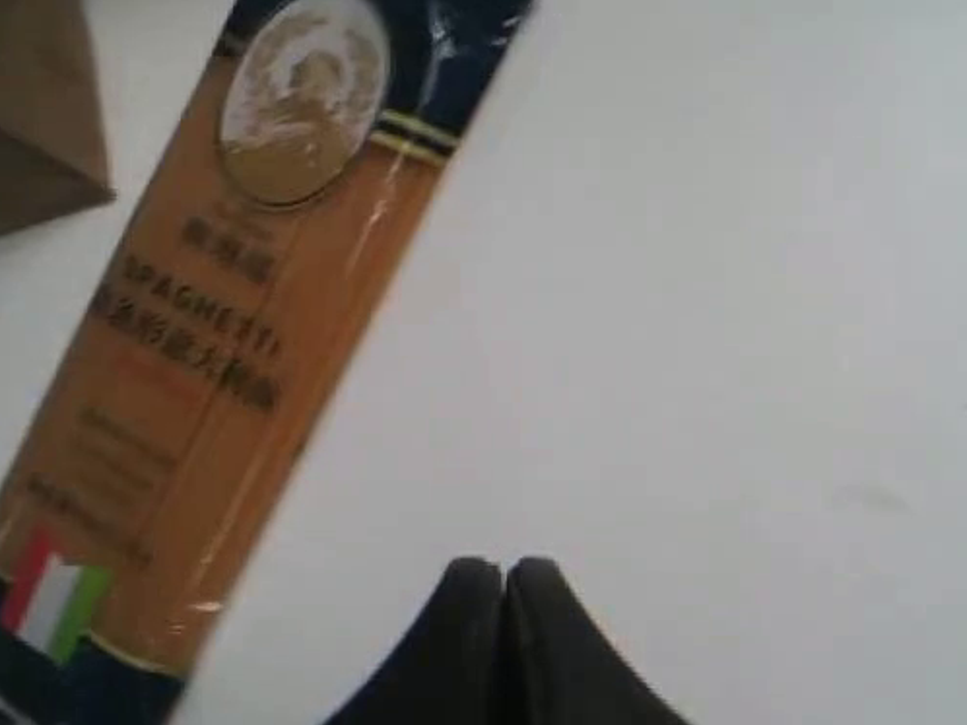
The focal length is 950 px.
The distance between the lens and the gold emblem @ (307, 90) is 30.0 cm.
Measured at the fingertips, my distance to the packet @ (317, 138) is 21.9 cm.
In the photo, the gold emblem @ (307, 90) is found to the left of the gripper.
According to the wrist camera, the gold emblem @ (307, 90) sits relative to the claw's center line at 6.2 cm up.
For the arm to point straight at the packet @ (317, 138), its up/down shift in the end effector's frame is 4.8 cm up.
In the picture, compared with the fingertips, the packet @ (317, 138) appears higher.
